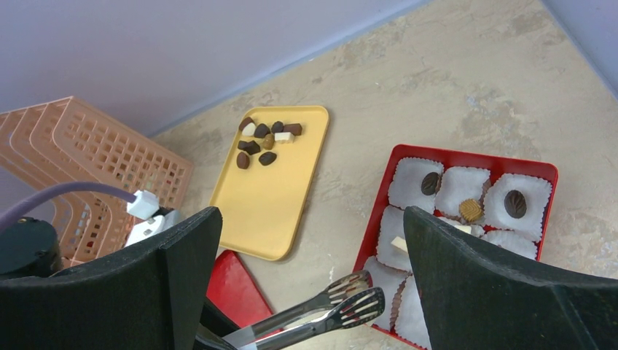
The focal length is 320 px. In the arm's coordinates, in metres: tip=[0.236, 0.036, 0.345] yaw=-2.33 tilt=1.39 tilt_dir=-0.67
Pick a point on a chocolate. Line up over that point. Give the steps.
Chocolate: at (514, 200)
Going straight down, the gripper lands at: (427, 295)
Offset right in the picture: about 0.127 m
Offset up in the picture: about 0.107 m
Picture right, in the arm's axes = (cos(yaw), sin(yaw)) = (cos(-2.33), sin(-2.33)) = (-0.688, -0.725)
Picture up, in the arm's axes = (-sin(yaw), cos(yaw)) = (0.725, -0.688)
Move = offset right * picture right + offset up * picture up = 0.127 * (-0.688, -0.725) + 0.107 * (0.725, -0.688) = (-0.010, -0.166) m
New position = tip + move = (0.236, 0.036) + (-0.010, -0.166) = (0.226, -0.130) m
Distance to move = sqrt((-0.010)^2 + (-0.166)^2) = 0.166 m
Lined up before the move (within 0.02 m)? 0.166 >= 0.02, so no
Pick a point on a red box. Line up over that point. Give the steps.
Red box: at (501, 165)
Going straight down, the gripper lands at: (427, 295)
Offset right in the picture: about 0.123 m
Offset up in the picture: about 0.152 m
Picture right, in the arm's axes = (cos(yaw), sin(yaw)) = (cos(-2.33), sin(-2.33)) = (-0.688, -0.725)
Picture up, in the arm's axes = (-sin(yaw), cos(yaw)) = (0.725, -0.688)
Move = offset right * picture right + offset up * picture up = 0.123 * (-0.688, -0.725) + 0.152 * (0.725, -0.688) = (0.026, -0.194) m
New position = tip + move = (0.236, 0.036) + (0.026, -0.194) = (0.262, -0.158) m
Distance to move = sqrt(0.026^2 + (-0.194)^2) = 0.196 m
Lined up before the move (within 0.02 m)? 0.196 >= 0.02, so no
